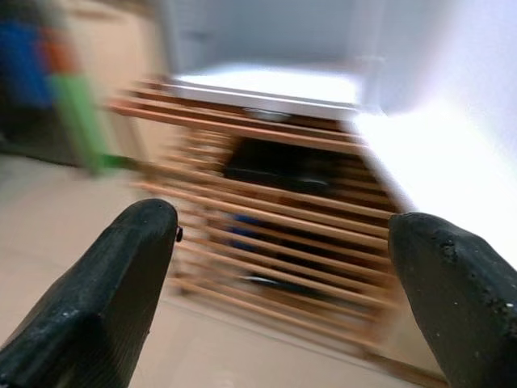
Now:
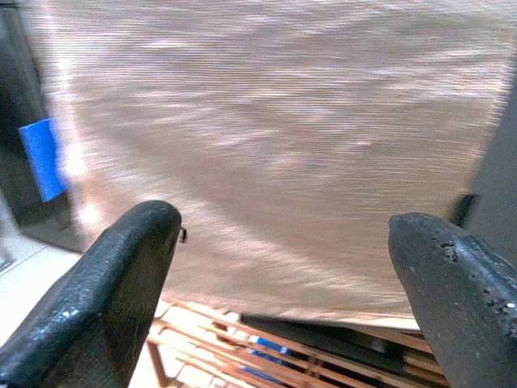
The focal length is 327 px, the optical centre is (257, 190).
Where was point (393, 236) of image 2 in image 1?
on the gripper
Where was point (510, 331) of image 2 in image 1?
on the gripper
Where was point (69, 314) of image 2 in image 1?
on the gripper
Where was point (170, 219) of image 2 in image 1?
on the gripper
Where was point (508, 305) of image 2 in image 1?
on the gripper
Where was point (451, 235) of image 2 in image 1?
on the gripper
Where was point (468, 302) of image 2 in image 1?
on the gripper
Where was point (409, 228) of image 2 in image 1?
on the gripper
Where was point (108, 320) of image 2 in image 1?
on the gripper
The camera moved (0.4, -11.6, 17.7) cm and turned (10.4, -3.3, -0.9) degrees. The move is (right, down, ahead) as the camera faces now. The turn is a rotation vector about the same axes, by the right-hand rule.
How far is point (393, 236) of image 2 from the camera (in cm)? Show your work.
Same point in image 1: it moves with the camera, so can't triangulate
Depth by eye: about 9.8 cm
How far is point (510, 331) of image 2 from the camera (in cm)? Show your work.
Same point in image 1: it moves with the camera, so can't triangulate
Depth by eye: about 5.6 cm
